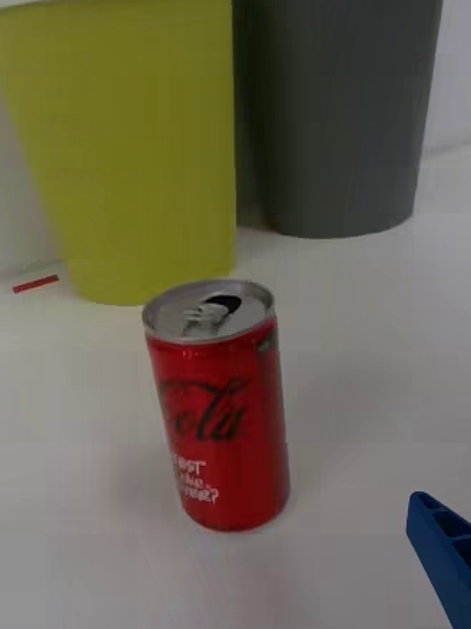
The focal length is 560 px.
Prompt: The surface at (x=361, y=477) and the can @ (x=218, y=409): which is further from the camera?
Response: the surface at (x=361, y=477)

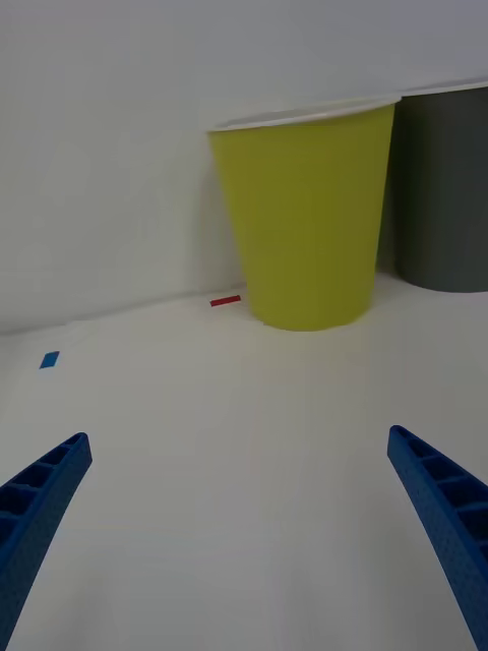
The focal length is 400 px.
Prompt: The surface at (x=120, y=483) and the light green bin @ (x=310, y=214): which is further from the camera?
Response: the light green bin @ (x=310, y=214)

